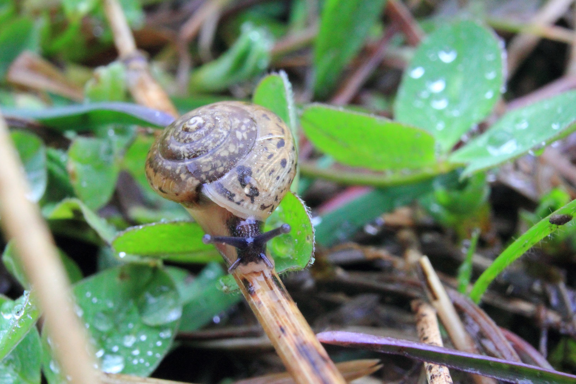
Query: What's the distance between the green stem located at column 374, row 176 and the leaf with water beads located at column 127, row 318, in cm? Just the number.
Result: 2.2
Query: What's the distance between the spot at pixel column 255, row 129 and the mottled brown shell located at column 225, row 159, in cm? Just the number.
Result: 0.3
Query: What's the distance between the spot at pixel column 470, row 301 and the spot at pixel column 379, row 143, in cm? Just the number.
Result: 1.3
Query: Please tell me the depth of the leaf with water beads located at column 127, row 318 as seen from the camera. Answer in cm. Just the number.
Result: 4.1
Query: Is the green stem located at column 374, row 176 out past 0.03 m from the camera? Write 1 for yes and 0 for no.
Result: 1
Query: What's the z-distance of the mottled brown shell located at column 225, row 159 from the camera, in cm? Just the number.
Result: 3.8
